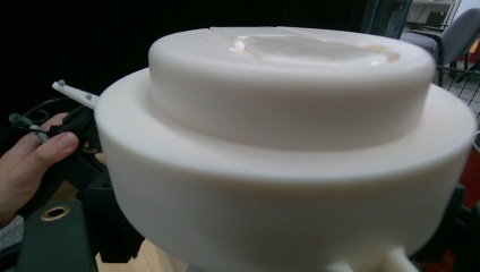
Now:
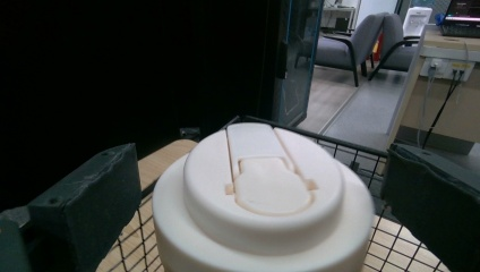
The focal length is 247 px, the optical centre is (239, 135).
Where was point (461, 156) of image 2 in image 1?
out of view
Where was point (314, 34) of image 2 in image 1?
[397, 27]
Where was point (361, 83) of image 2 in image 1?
[446, 84]
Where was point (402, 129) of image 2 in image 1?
out of view
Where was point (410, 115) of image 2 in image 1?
out of view
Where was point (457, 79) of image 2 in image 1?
out of view
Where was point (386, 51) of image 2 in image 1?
out of view
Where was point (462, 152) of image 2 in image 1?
out of view
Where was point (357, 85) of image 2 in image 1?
[440, 86]
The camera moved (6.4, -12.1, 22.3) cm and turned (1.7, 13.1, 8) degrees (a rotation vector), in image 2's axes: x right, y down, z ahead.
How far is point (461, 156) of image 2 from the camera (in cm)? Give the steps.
In image 1: out of view, so can't triangulate
Depth ≈ 148.9 cm
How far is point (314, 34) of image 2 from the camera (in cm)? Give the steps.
In image 1: (397, 27)
Lens distortion: small
Without the rotation = (397, 27) rotated by (-1.7, -13.1, -8) degrees = (312, 31)
Disparity in y = 31 - 34 = -3 px, too small to triangulate
Depth ≈ 164.3 cm
